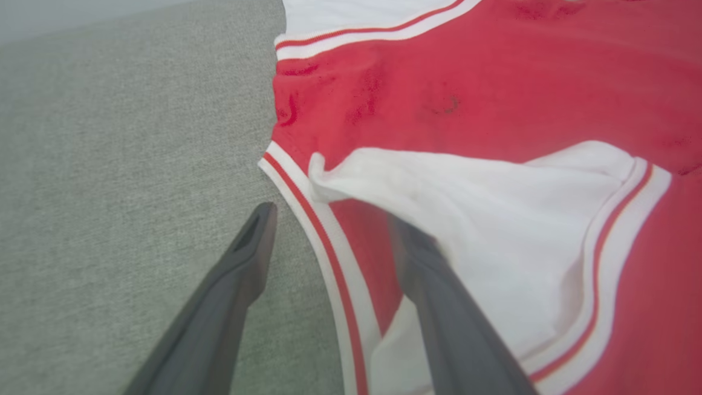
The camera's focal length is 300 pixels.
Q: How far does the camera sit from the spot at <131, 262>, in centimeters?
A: That's 12.3 centimeters.
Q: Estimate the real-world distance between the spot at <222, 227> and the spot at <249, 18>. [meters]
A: Straight line: 0.171 meters.
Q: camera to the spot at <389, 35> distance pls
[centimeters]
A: Around 18.1 centimeters.
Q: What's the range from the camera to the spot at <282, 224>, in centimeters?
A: Approximately 13.2 centimeters.
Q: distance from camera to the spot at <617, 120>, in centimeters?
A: Depth: 16.3 centimeters.
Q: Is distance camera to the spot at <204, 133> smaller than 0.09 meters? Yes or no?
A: No
